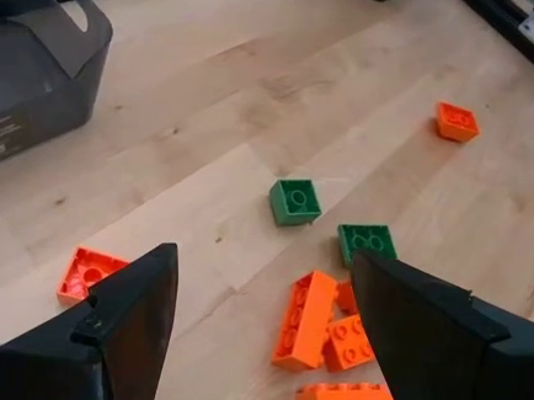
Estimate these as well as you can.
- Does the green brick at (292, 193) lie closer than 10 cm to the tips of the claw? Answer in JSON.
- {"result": false}
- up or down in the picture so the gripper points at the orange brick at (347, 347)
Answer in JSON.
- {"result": "down"}
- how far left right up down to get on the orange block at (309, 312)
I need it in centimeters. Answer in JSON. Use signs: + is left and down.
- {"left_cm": -4.6, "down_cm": 10.9}
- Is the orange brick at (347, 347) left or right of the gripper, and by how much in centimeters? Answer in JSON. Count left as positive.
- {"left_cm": -7.4}
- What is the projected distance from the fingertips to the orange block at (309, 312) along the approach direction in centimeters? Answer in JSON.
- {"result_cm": 13.1}
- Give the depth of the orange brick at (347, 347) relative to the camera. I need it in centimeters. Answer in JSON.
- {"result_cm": 27.8}
